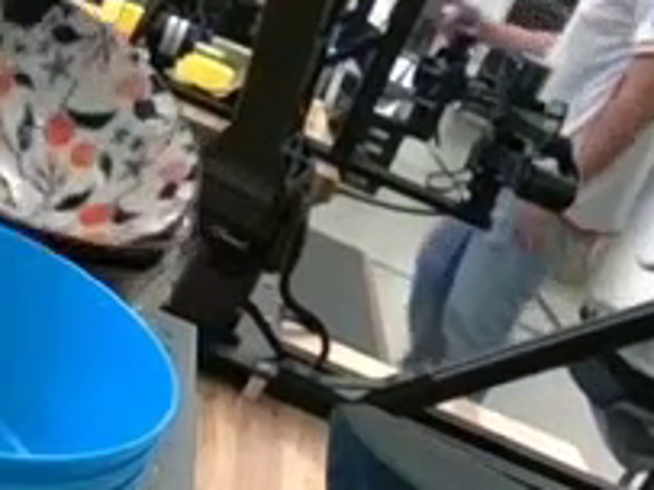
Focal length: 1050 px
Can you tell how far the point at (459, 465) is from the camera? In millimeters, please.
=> Seen from the camera, the point at (459, 465) lies at a depth of 94 millimeters.
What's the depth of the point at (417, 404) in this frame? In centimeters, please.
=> The z-distance from the camera to the point at (417, 404) is 81.6 centimeters.
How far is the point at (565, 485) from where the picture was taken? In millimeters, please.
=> The point at (565, 485) sits 874 millimeters from the camera.
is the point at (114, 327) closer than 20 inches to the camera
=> Yes
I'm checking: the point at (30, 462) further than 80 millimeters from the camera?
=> Yes
